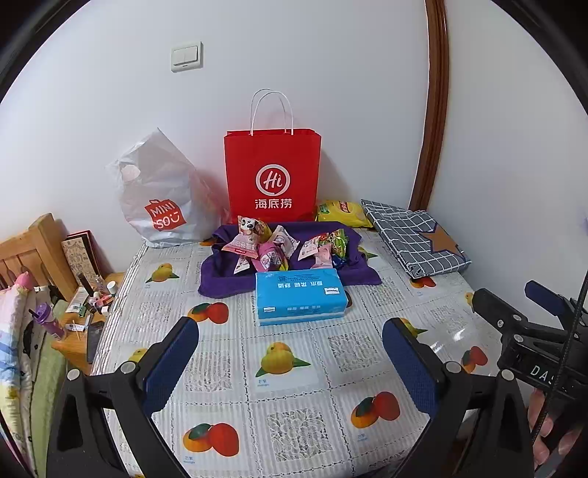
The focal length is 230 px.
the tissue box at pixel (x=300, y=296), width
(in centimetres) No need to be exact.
9
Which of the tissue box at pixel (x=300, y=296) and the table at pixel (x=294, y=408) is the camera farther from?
tissue box
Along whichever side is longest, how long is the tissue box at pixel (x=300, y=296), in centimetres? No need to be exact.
15
